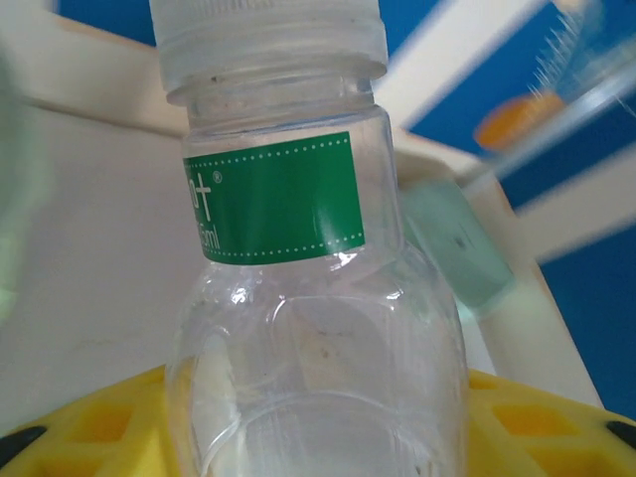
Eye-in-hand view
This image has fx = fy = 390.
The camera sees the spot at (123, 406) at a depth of 7.2 cm.
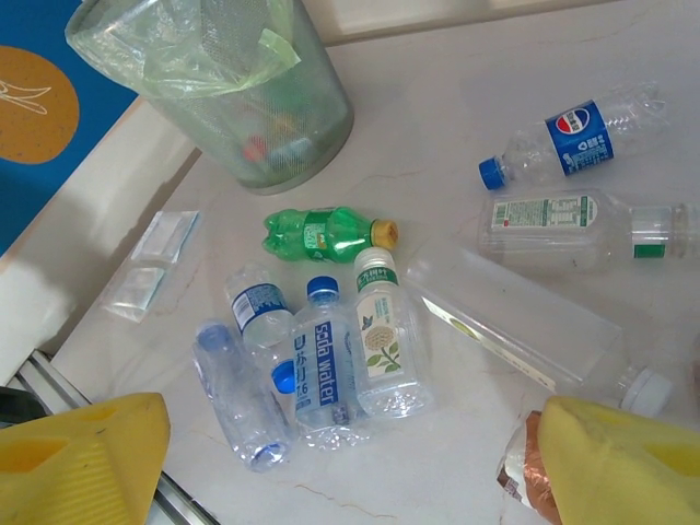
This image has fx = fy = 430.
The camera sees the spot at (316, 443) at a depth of 35.1 cm.
